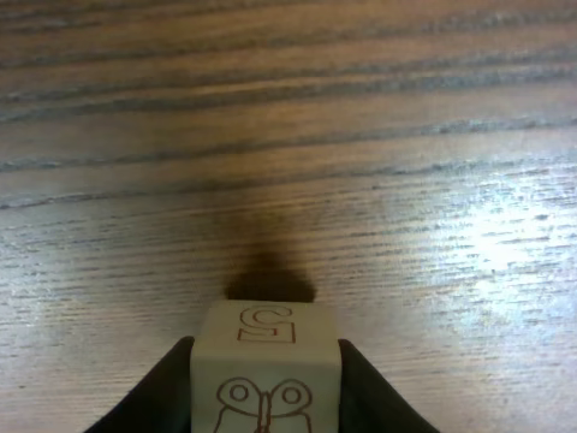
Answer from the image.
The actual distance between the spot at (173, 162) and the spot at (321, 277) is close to 4.8cm.
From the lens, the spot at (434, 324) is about 11.4cm away.
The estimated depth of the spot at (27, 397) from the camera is 12.5cm.
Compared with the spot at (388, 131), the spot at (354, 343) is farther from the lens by 2.9cm.
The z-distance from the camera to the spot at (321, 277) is 10.5cm.
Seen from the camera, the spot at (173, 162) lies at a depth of 8.9cm.
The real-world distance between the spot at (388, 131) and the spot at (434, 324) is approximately 6.0cm.
